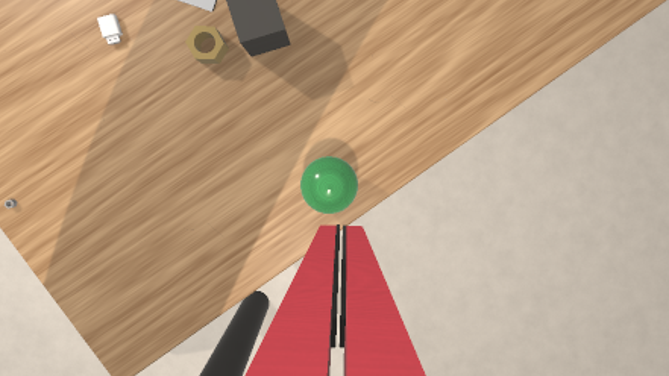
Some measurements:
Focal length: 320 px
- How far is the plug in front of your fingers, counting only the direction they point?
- Depth-wise, along the approach, the plug lies in front of the fingers by 33.2 cm.
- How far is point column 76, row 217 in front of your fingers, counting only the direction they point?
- Depth-wise, along the approach, point column 76, row 217 lies in front of the fingers by 22.9 cm.
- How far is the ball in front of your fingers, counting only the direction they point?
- Depth-wise, along the approach, the ball lies in front of the fingers by 20.9 cm.
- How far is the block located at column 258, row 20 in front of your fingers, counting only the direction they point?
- Depth-wise, along the approach, the block located at column 258, row 20 lies in front of the fingers by 30.3 cm.
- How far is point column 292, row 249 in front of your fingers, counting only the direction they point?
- Depth-wise, along the approach, point column 292, row 249 lies in front of the fingers by 22.4 cm.
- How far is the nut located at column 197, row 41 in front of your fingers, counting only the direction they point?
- Depth-wise, along the approach, the nut located at column 197, row 41 lies in front of the fingers by 33.0 cm.
